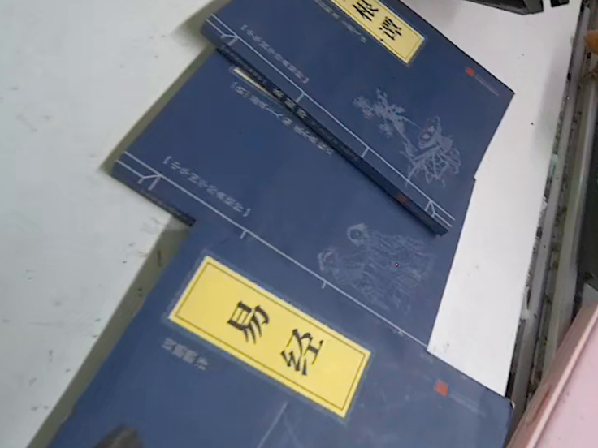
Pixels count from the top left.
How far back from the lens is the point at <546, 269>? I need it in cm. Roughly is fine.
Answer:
38 cm
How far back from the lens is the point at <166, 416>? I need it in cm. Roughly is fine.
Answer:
25 cm
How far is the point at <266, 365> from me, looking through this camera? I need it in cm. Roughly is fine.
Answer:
27 cm
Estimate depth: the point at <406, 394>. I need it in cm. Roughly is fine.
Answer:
28 cm
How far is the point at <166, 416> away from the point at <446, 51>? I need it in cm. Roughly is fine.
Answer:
28 cm
